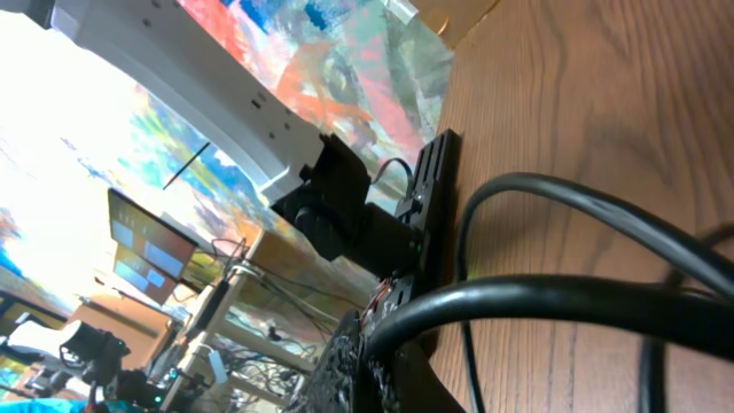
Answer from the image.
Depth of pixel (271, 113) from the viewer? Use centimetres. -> 29.8 centimetres.
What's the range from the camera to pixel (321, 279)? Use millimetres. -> 1623 millimetres.
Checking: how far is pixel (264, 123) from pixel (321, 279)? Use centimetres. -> 139.2 centimetres.
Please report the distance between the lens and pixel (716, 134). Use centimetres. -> 21.4 centimetres.
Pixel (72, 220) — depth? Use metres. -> 1.987 metres.
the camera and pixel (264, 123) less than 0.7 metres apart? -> Yes.
